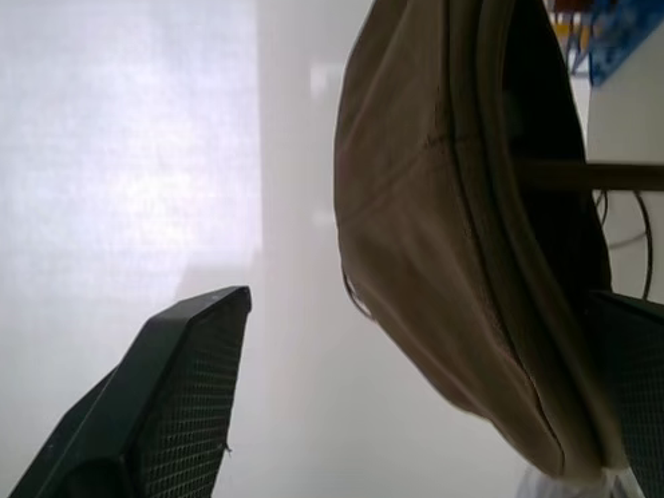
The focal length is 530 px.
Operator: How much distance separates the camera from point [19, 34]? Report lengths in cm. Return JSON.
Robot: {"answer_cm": 79.5}
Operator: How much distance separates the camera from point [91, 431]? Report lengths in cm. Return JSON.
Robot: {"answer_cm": 6.1}
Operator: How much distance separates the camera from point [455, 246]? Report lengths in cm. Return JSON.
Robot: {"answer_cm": 10.0}
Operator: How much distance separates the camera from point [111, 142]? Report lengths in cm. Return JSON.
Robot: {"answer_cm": 81.4}
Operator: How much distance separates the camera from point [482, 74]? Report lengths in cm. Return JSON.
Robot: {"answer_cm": 9.8}
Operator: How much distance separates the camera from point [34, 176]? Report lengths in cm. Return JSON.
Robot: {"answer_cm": 83.6}
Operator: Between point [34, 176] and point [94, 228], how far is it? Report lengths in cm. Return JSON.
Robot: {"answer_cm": 11.8}
